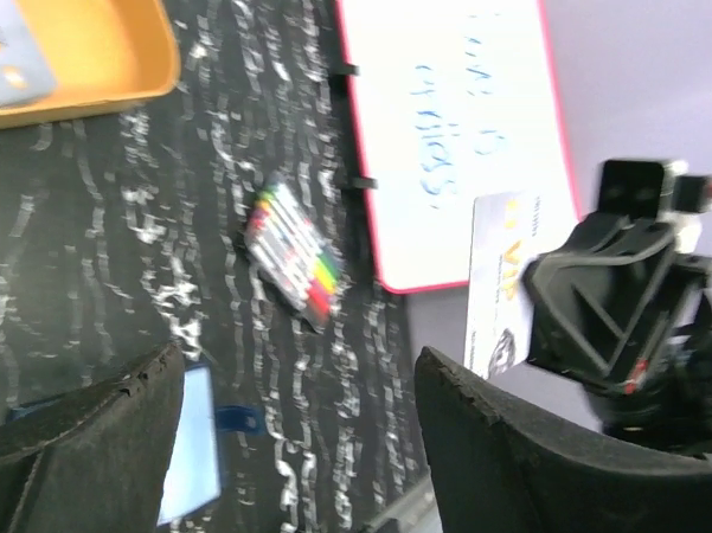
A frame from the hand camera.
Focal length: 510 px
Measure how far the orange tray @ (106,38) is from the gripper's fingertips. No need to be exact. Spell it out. Thirty-two centimetres
